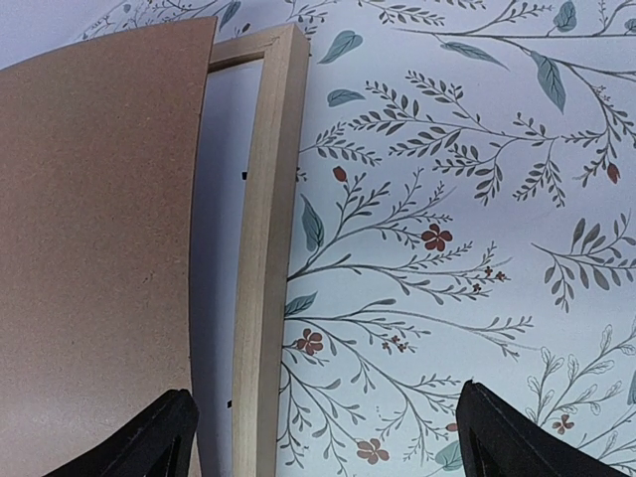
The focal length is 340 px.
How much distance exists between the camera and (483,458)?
2.96 inches

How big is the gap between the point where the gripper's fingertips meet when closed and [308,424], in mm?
108

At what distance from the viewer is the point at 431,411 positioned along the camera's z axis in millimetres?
158

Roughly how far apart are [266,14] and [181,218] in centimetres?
17.4

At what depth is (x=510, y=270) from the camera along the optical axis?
15.0 cm

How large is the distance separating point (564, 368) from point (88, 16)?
0.656 m

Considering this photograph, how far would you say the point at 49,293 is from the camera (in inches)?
6.29

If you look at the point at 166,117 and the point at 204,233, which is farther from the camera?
the point at 204,233

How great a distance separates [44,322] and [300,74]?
225mm

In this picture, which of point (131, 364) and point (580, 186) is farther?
point (131, 364)

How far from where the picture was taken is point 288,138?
18.6 centimetres

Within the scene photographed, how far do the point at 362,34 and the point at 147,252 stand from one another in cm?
18.2

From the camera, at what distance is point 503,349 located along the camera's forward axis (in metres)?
0.148

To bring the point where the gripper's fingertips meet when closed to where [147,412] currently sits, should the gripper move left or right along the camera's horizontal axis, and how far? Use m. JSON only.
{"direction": "left", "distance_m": 0.048}

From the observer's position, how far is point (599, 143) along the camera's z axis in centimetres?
13.3

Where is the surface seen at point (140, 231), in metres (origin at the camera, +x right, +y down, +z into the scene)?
(-0.094, -0.003, 0.160)

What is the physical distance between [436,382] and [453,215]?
0.087m

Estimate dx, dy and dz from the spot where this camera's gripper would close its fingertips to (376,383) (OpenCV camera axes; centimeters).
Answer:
(2.9, 2.7, 7.8)

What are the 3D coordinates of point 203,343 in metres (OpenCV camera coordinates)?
(-0.072, 0.066, 0.194)

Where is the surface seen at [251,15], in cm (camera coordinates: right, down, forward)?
(-5.4, -17.5, 22.5)

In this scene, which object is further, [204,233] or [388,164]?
[204,233]

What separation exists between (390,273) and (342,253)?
28 mm

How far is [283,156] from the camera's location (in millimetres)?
183

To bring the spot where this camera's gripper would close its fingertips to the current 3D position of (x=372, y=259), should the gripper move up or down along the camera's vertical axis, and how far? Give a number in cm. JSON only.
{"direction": "up", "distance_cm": 4.0}

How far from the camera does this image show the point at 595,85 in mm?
134
